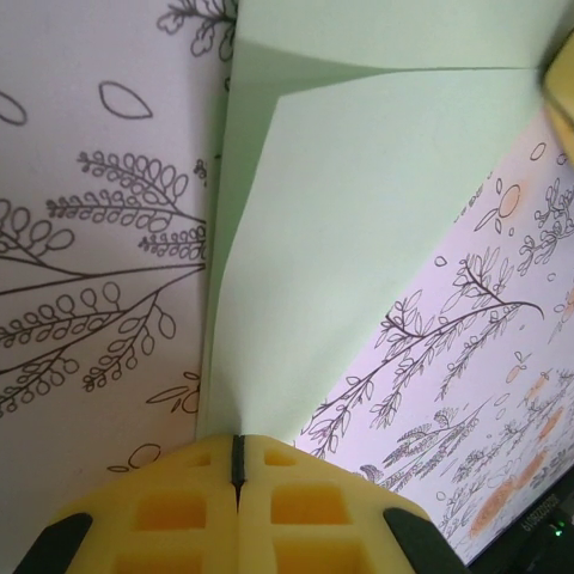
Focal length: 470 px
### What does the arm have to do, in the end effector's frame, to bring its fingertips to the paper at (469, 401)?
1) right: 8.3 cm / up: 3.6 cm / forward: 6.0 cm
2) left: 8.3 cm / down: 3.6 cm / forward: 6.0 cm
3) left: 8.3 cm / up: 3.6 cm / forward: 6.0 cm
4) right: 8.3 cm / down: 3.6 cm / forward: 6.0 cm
4

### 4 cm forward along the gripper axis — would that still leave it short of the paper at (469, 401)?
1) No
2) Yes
2

